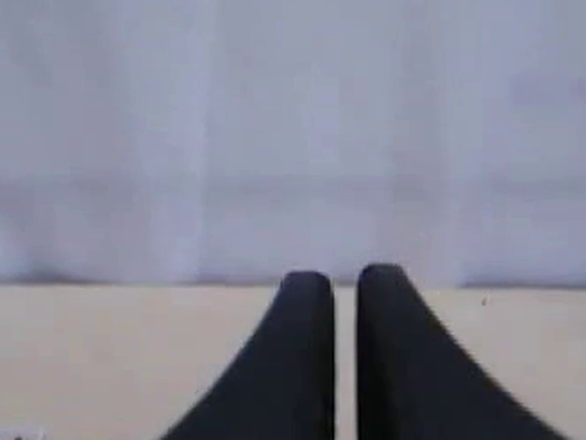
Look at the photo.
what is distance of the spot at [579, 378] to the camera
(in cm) 76.6 cm
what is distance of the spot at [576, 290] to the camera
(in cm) 87.6 cm
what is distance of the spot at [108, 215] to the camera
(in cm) 86.4 cm
